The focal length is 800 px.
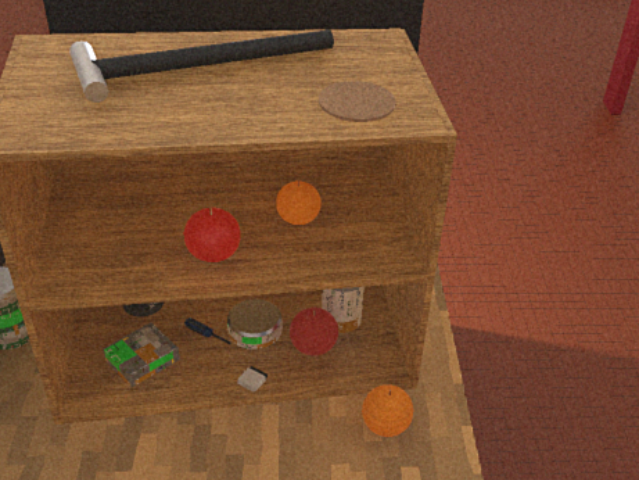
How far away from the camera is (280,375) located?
3.946ft

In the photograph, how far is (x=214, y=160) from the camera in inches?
48.64

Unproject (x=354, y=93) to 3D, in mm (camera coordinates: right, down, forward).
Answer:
(43, -179, 981)

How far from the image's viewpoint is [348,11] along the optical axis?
1682 millimetres

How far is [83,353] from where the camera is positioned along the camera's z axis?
4.035 feet

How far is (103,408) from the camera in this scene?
114.8 cm

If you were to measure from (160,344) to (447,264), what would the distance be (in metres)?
1.39

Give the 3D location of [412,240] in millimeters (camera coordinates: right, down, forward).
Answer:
(131, 1, 1115)

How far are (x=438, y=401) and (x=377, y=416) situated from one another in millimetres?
133

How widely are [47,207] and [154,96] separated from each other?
291 millimetres

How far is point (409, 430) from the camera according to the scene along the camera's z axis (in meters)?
1.14

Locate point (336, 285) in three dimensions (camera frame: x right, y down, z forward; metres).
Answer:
(0.022, 0.059, 1.043)

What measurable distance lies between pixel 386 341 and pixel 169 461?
1.245ft

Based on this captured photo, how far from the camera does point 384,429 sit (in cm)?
109.3

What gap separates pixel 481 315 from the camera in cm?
226.7

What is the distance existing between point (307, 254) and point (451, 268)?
4.617ft

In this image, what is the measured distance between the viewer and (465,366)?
211.1 cm
